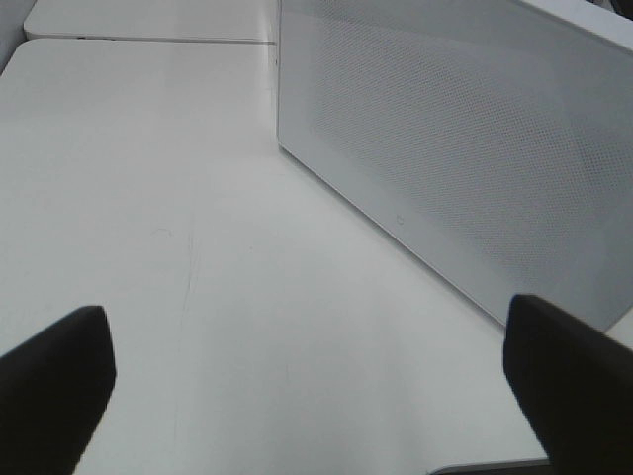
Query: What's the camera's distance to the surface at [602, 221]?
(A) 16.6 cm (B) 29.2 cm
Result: B
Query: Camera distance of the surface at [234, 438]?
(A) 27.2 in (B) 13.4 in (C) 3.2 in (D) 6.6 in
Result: B
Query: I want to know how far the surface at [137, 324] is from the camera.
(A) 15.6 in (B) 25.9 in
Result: A
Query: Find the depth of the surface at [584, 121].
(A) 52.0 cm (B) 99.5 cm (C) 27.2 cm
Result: C
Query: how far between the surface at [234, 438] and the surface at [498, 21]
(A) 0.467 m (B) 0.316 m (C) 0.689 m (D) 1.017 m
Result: B
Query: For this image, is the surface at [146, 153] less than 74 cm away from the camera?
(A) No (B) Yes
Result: B
